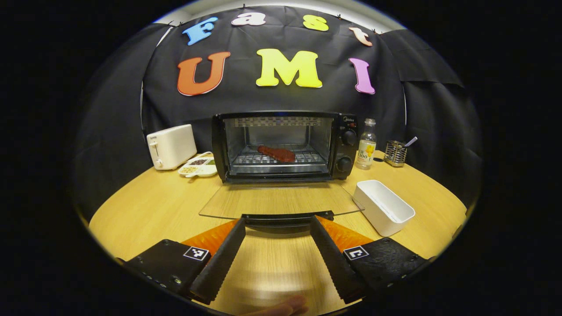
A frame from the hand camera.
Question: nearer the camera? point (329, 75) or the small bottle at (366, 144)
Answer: the small bottle at (366, 144)

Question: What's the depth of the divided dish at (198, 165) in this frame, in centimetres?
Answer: 40.4 centimetres

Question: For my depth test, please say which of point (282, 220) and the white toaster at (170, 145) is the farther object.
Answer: the white toaster at (170, 145)

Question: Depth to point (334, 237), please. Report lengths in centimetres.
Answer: 9.4 centimetres

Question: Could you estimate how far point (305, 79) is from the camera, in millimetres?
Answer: 551 millimetres

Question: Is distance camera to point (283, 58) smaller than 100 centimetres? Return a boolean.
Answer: true

